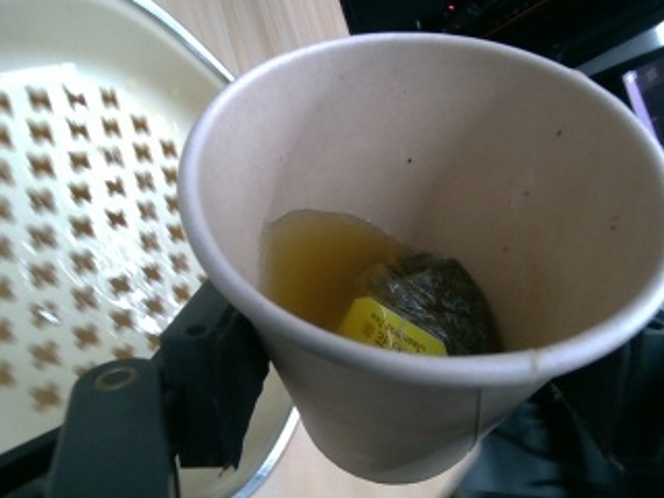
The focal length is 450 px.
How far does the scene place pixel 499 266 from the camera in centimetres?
11.1

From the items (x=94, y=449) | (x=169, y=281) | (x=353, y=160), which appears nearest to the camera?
(x=94, y=449)

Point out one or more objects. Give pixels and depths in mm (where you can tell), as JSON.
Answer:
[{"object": "tea bag", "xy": [413, 312]}, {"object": "paper cup", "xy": [434, 218], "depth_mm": 123}]

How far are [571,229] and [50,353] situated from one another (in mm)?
136

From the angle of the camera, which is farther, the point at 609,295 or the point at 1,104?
the point at 1,104

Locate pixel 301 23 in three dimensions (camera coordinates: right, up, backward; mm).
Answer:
(-29, 224, -451)

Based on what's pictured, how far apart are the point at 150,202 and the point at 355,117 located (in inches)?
3.85

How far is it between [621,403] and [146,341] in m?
0.133

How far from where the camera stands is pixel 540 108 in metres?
0.085

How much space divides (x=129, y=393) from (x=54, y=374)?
82mm

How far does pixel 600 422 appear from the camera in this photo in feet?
0.240

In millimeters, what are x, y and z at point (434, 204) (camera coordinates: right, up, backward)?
(28, 12, -119)

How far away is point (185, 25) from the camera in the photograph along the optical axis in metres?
0.338

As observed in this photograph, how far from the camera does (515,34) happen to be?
1796 mm

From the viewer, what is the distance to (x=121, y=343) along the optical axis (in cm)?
14.4

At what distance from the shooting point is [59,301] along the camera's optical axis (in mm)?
135

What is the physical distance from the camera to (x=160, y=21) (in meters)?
0.157

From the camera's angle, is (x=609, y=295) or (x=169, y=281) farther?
(x=169, y=281)
